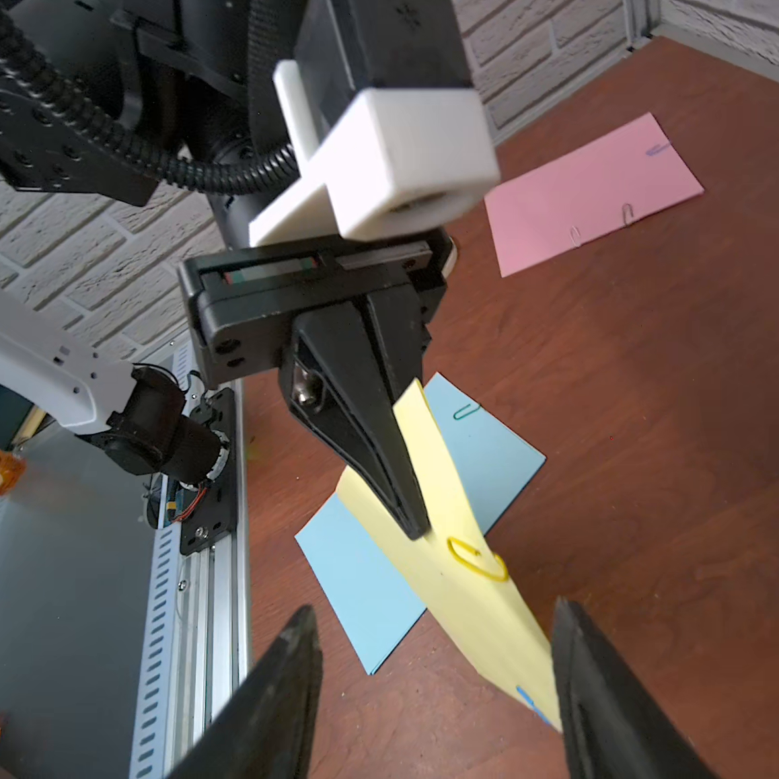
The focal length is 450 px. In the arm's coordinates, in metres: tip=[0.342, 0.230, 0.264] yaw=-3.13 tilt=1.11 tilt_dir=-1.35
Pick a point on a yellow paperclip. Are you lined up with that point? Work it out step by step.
Yellow paperclip: pixel (451, 540)
Where the gripper would land if lowered vertically: (599, 683)
Offset right in the image ≈ -0.019 m
Offset up in the image ≈ 0.032 m
Image right, in the arm's axes = (cos(yaw), sin(yaw)) = (cos(-3.13), sin(-3.13)) = (-1.000, -0.012)
Image up, in the arm's axes = (-sin(yaw), cos(yaw)) = (0.012, -1.000)
Move = offset right × image right + offset up × image up = -0.019 × (-1.000, -0.012) + 0.032 × (0.012, -1.000) = (0.019, -0.032) m
Target = tip + move = (0.342, 0.230) + (0.019, -0.032) = (0.361, 0.198) m
Length of the move = √(0.019² + (-0.032)²) = 0.037 m
Lined up (within 0.02 m)? 0.037 ≥ 0.02, so no
